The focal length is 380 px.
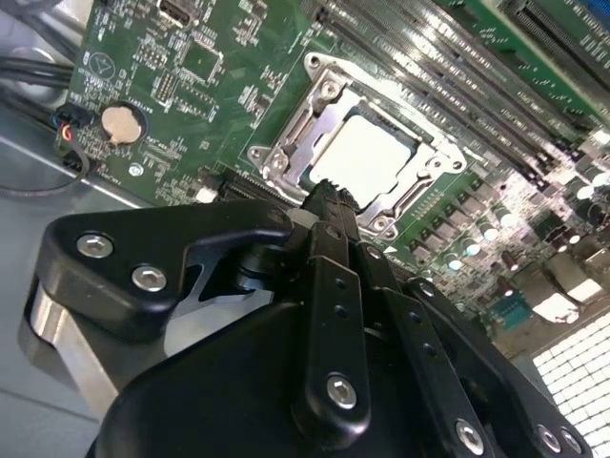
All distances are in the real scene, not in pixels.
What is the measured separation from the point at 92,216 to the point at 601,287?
258 millimetres

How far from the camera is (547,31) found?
16.0 centimetres

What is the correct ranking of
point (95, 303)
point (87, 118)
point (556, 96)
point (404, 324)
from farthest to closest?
point (87, 118), point (556, 96), point (404, 324), point (95, 303)

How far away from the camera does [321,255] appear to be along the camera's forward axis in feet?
0.34

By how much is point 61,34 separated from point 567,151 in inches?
10.20

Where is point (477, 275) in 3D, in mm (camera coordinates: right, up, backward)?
(115, -32, -248)

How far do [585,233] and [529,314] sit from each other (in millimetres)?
63

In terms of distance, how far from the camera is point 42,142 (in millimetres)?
209

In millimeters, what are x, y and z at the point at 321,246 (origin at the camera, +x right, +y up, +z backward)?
(5, -6, -109)

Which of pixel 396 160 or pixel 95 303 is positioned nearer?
pixel 95 303

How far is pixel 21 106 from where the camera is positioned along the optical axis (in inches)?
8.17

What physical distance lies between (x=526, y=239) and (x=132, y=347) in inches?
9.22

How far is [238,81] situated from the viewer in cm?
18.4

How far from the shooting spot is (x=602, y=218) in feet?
0.66

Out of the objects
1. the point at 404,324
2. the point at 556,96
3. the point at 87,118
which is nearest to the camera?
the point at 404,324

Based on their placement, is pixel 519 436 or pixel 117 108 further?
pixel 117 108

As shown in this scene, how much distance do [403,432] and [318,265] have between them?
1.63 inches

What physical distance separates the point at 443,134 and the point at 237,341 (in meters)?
0.16

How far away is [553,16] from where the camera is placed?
163 millimetres

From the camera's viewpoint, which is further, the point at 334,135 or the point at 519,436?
the point at 334,135

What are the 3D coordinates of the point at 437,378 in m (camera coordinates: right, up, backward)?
(0.027, -0.030, -0.075)

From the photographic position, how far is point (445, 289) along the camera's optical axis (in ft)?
0.84

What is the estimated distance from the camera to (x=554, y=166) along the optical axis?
0.617ft
